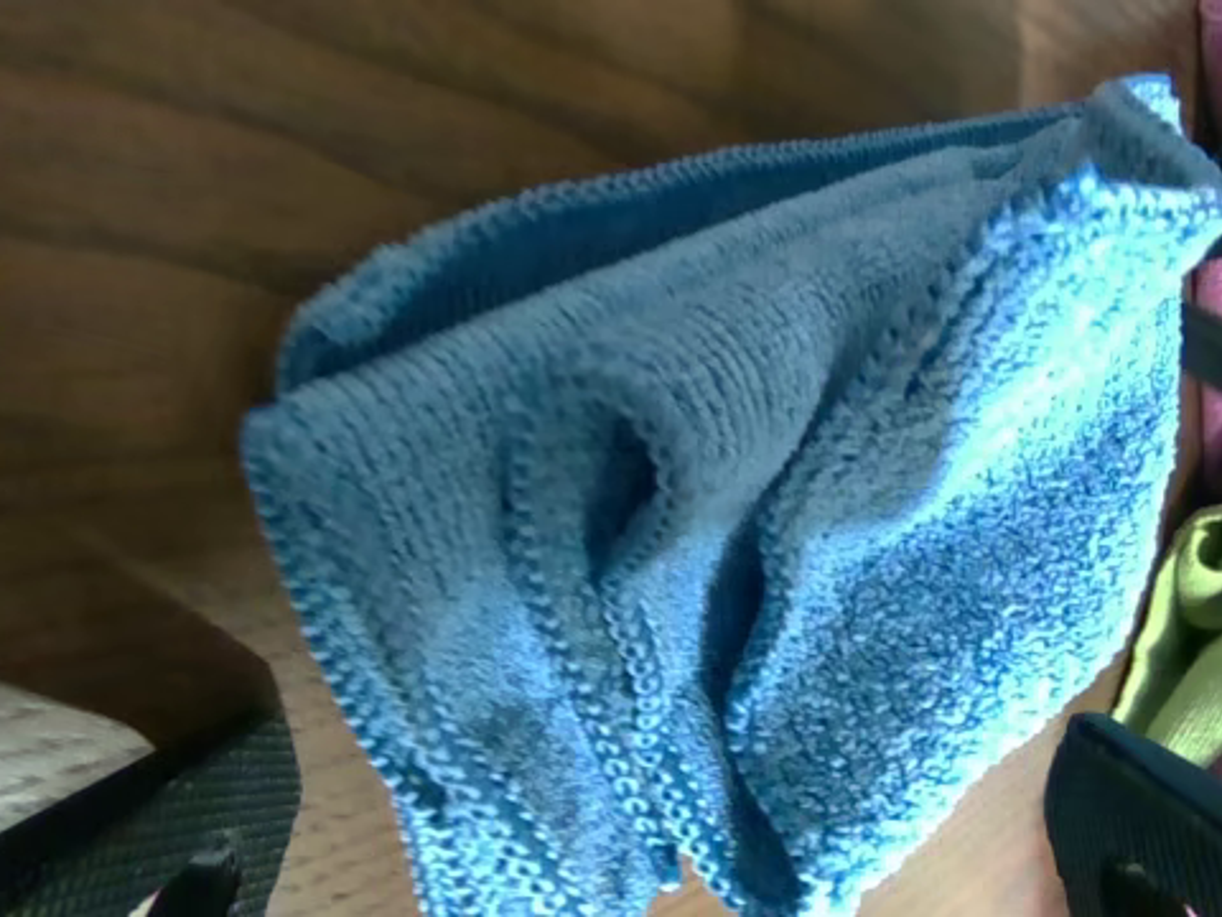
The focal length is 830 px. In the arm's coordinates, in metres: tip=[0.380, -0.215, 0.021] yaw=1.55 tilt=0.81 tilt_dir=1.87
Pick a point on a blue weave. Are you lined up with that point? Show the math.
Blue weave: pixel (711, 441)
Going straight down, the gripper lands at: (654, 751)
Gap right in the image ≈ 0.001 m
Gap up in the image ≈ 0.037 m
Image right, in the arm's axes = (cos(yaw), sin(yaw)) = (cos(1.55), sin(1.55)) = (0.021, 1.000)
Image up, in the arm's axes = (-sin(yaw), cos(yaw)) = (-1.000, 0.021)
Move = gap right × image right + gap up × image up = 0.001 × (0.021, 1.000) + 0.037 × (-1.000, 0.021) = (-0.037, 0.002) m
Target = tip + move = (0.380, -0.215) + (-0.037, 0.002) = (0.343, -0.213) m
Length of the move = √((-0.037)² + 0.002²) = 0.037 m
Lined up (within 0.02 m)? 0.037 ≥ 0.02, so no
